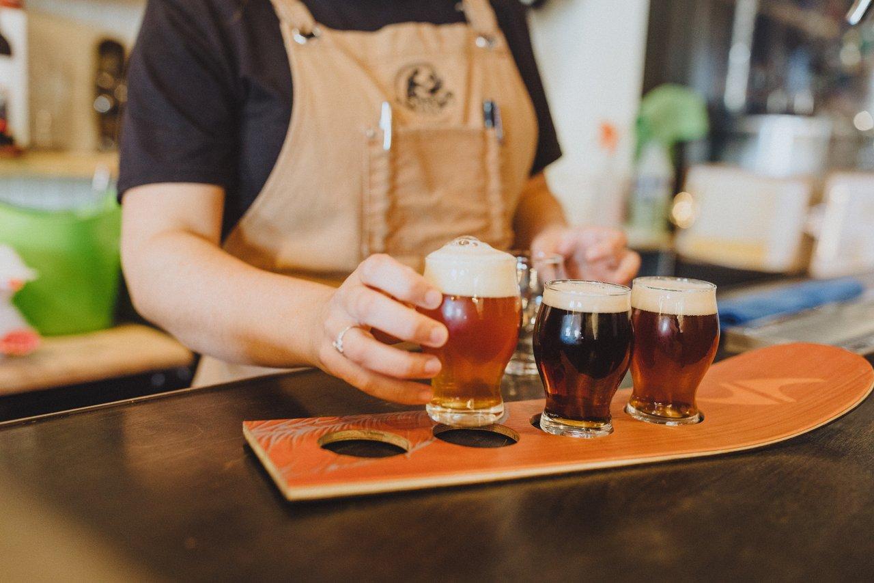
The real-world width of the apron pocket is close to 12.6 cm.
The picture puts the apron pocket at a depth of 97.2 cm.
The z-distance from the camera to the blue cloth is 107.2 cm.
